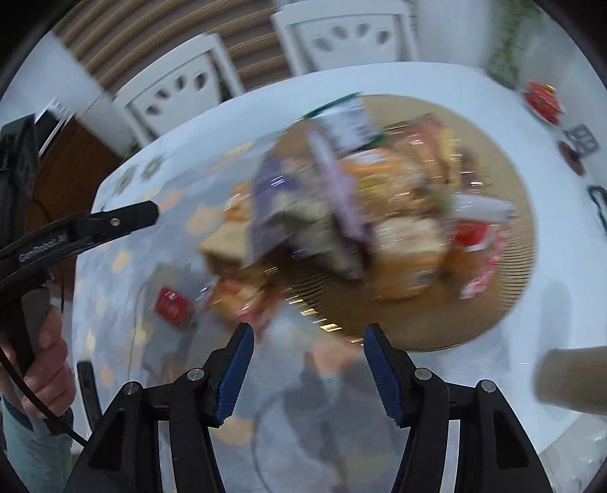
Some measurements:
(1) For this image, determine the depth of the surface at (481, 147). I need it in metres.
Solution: It's 0.176 m away.
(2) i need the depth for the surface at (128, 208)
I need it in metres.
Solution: Roughly 0.123 m.
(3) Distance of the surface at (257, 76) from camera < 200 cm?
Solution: yep
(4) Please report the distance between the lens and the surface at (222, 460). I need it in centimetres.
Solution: It's 20.1 cm away.
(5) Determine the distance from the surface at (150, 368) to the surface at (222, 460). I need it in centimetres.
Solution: Approximately 15.9 cm.
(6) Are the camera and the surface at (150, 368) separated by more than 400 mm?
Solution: nope
